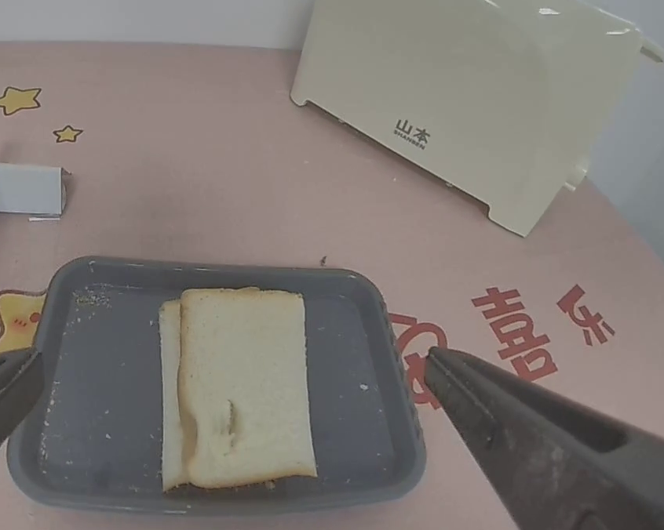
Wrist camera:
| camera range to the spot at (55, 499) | 0.116 meters. |
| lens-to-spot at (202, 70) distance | 0.343 meters. |
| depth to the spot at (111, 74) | 0.299 meters. |
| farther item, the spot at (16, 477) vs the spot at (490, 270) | The spot at (490, 270). |
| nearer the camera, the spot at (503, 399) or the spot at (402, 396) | The spot at (503, 399). |
